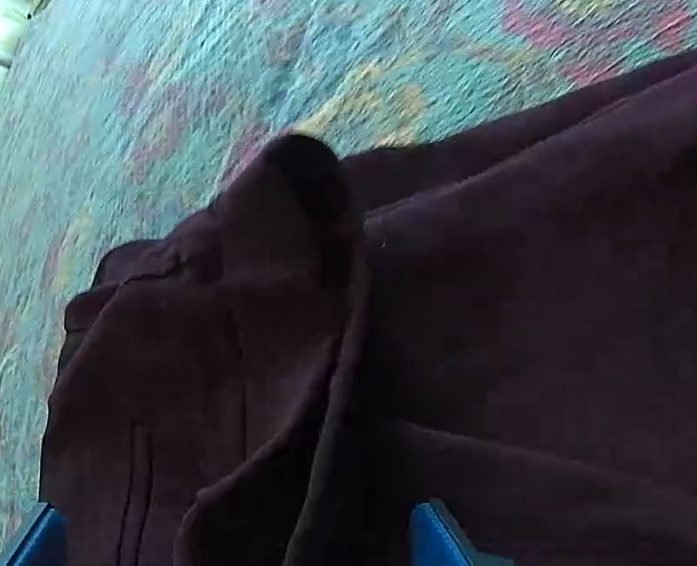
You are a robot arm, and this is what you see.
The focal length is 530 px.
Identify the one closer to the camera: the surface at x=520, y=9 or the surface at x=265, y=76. surface at x=520, y=9
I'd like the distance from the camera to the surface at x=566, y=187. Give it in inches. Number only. 4.6
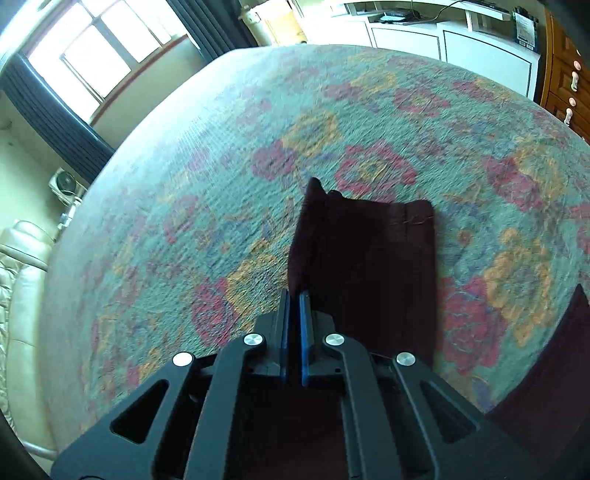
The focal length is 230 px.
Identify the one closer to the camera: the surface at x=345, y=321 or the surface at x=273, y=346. surface at x=273, y=346
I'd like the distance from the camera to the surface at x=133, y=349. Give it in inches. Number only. 7.8
